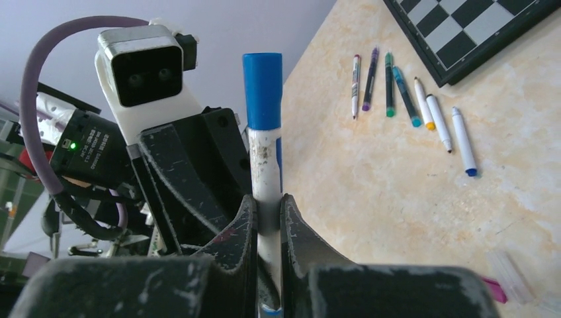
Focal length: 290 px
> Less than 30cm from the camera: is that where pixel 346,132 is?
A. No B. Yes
A
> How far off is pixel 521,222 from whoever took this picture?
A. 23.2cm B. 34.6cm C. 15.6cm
A
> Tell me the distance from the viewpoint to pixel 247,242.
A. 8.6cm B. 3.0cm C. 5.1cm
A
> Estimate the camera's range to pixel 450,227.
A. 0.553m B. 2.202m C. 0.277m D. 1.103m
C
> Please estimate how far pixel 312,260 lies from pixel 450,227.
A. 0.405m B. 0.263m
B
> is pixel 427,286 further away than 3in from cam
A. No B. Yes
A
